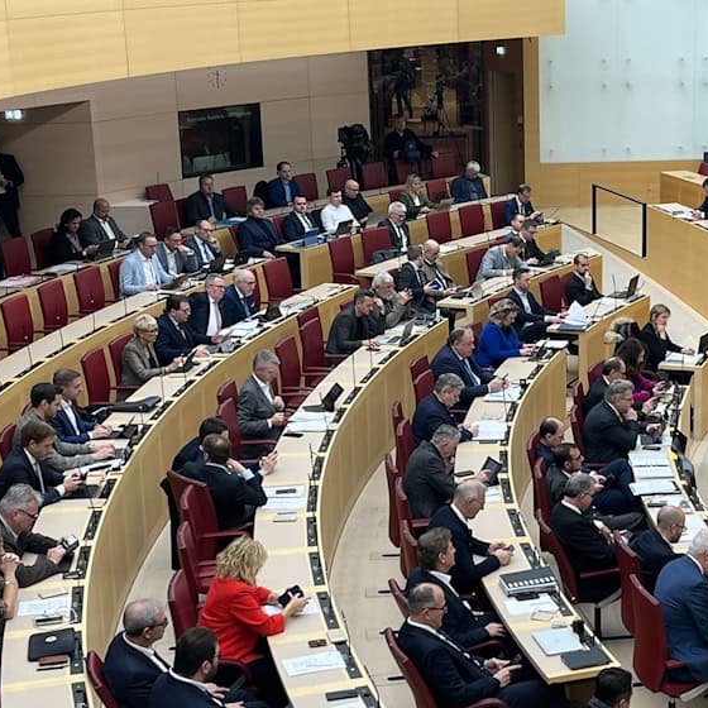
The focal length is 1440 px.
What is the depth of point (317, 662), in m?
7.219
